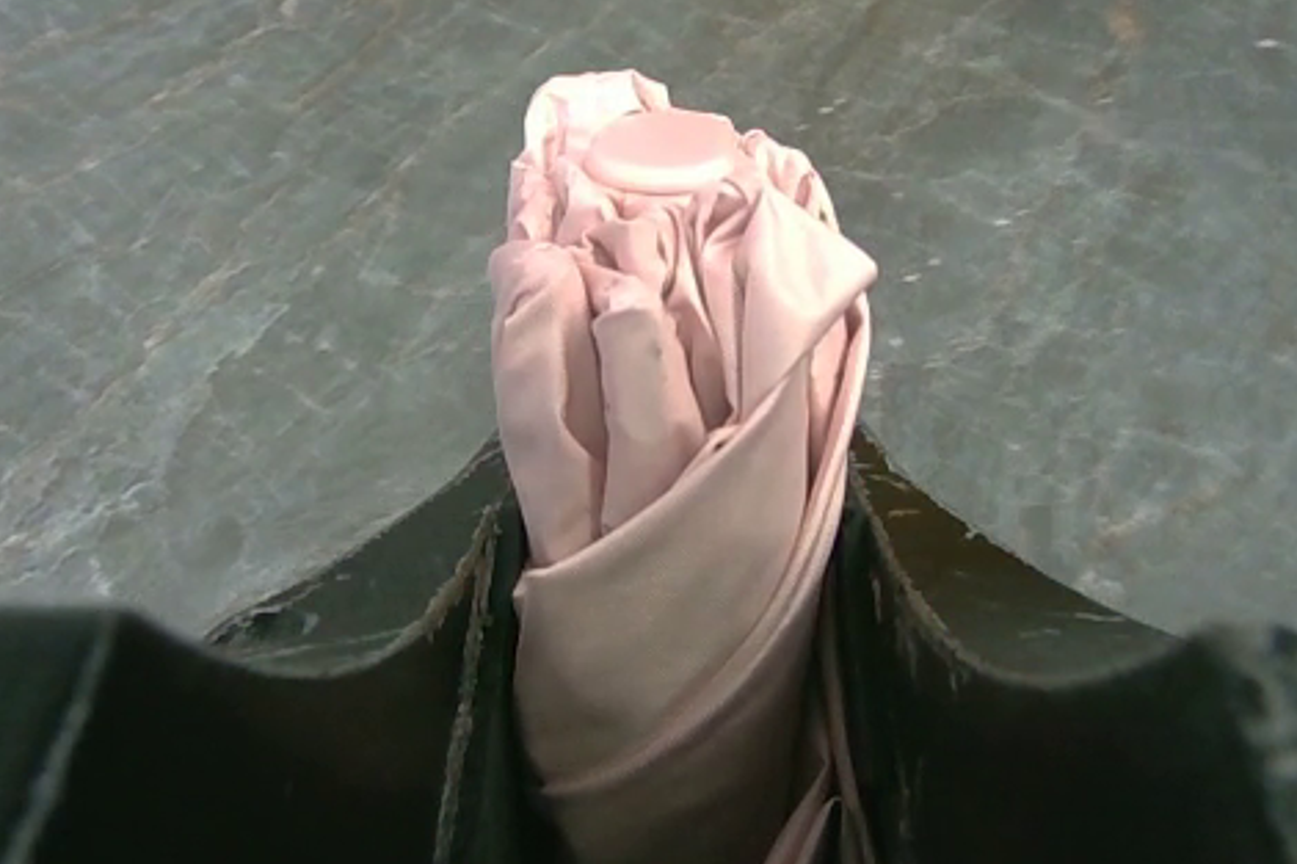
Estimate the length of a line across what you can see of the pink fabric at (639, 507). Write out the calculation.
Physical size ≈ 2.8 cm
Opposite edges: (523, 508), (841, 507)
Size in pixels = sqrt((841 - 523)^2 + (508 - 507)^2) = 318 px
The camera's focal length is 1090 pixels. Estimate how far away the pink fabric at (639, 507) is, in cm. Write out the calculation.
Depth = focal length * physical size / size in pixels = 1090 * 2.8 / 318 = 9.6 cm
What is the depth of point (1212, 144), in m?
0.376
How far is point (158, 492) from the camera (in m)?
0.263
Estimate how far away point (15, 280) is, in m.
0.302
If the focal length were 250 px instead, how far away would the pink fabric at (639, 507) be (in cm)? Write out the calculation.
Depth = focal length * physical size / size in pixels = 250 * 2.8 / 318 = 2.2 cm
